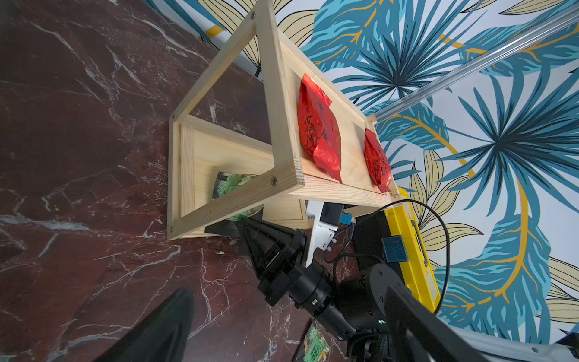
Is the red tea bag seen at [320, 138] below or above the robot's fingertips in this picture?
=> above
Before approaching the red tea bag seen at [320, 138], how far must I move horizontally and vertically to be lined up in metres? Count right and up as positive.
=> (0.029, 0.036)
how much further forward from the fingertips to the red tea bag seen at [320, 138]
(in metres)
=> 0.119
